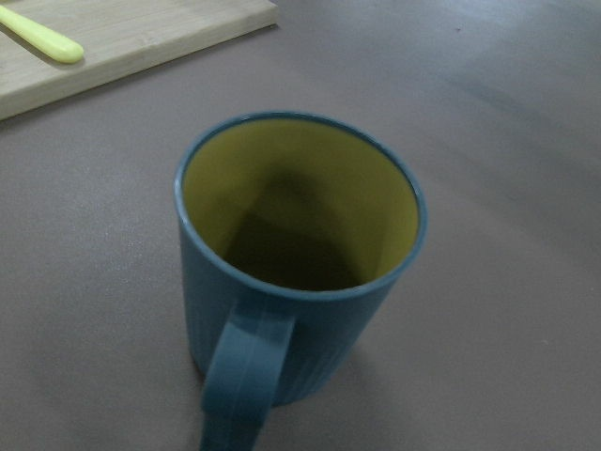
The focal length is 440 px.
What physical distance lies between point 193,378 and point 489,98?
0.359m

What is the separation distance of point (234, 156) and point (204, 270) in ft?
0.188

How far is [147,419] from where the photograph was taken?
17.5 cm

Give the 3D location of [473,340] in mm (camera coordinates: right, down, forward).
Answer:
(90, 59, 228)

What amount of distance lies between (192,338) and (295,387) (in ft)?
0.147

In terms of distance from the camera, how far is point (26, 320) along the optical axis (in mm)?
191

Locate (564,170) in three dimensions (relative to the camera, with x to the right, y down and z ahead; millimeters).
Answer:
(211, -46, 349)

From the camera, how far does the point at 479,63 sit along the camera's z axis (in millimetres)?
449

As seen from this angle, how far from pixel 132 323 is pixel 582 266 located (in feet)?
0.890

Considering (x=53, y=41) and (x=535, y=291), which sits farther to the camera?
(x=53, y=41)

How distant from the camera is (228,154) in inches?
6.33

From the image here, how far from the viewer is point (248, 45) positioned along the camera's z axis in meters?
0.383

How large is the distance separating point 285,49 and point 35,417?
33.4cm

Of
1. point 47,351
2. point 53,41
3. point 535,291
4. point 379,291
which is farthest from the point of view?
point 53,41

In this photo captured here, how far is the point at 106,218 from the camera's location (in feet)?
0.769

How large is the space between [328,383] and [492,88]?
0.344 metres

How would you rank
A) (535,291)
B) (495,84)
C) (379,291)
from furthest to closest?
(495,84)
(535,291)
(379,291)

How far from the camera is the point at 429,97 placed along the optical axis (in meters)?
0.384

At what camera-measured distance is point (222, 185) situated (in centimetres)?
16.9

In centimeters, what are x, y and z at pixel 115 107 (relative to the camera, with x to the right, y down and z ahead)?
(-12.5, -8.1, 29.4)

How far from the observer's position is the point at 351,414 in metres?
0.191

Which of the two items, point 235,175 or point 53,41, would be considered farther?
point 53,41

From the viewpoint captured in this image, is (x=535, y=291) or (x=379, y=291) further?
(x=535, y=291)
